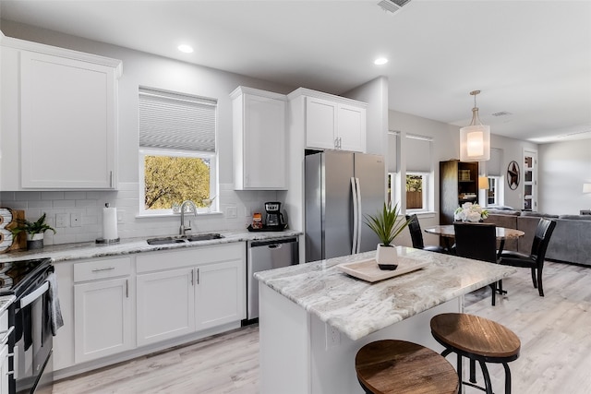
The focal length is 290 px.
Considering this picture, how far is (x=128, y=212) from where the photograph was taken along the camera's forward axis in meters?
2.90

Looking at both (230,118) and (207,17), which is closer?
(207,17)

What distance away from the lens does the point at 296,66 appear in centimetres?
340

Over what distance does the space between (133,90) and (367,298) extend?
298cm

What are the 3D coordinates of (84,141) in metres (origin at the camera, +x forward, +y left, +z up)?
(2.43, 1.78, 0.47)

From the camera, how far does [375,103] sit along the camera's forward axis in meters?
3.80

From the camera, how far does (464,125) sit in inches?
253

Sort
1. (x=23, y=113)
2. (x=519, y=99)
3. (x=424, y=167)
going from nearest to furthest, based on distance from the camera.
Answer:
(x=23, y=113), (x=519, y=99), (x=424, y=167)

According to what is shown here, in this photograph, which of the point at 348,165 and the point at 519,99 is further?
the point at 519,99

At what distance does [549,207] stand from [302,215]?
9580mm

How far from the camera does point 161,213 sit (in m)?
3.13

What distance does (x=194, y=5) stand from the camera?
2.28m

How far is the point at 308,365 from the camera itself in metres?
1.27

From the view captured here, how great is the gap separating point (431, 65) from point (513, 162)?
21.7ft

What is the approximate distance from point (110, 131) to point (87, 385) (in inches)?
78.7

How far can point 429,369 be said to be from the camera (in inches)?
46.4

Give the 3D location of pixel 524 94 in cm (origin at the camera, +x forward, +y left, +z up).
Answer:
(445, -354, 158)

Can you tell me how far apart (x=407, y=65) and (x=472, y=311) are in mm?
2917

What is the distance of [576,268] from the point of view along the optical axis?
15.8ft

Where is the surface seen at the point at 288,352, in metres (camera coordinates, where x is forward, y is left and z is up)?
(1.38, 0.03, -0.75)

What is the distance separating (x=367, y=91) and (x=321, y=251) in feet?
7.50

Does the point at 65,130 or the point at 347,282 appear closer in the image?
the point at 347,282

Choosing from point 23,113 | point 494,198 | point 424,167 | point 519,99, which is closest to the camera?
point 23,113
